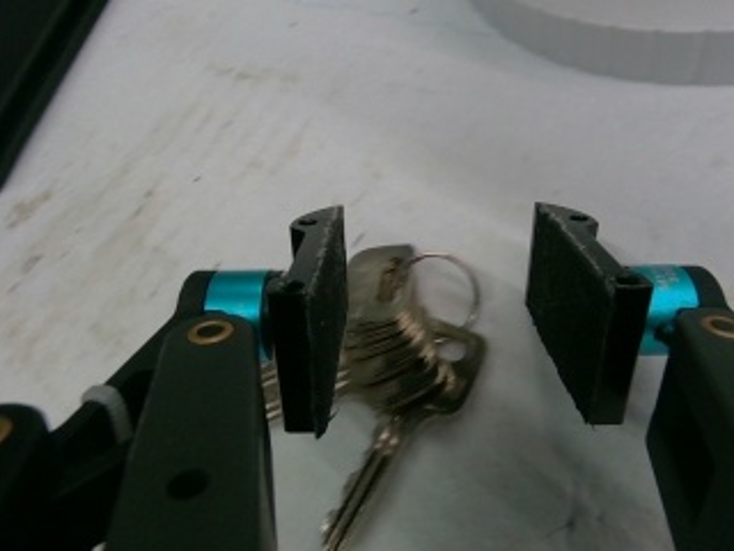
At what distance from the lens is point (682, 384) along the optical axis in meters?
0.061

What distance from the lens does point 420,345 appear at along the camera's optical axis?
4.32 inches

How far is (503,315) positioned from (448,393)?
0.82 inches

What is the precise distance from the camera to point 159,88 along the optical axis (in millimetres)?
205

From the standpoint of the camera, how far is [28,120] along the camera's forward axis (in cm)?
22.4

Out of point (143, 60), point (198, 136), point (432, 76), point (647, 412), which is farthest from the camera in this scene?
point (143, 60)

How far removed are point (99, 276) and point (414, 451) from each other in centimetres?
12.0

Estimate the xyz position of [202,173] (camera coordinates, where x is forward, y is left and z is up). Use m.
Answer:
(0.170, 0.054, 0.034)

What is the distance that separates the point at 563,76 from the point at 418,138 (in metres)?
0.042

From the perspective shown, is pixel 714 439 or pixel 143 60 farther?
pixel 143 60

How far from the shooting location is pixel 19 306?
0.575 ft

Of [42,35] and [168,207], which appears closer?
[168,207]

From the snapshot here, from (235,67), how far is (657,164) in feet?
0.498

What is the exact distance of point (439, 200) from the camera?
0.128 m

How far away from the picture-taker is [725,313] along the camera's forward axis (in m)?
0.066

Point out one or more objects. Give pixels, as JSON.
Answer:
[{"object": "wire ring", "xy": [446, 281]}]

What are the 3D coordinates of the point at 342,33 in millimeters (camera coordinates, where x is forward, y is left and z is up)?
(176, 8, 85)

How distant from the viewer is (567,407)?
0.095 meters
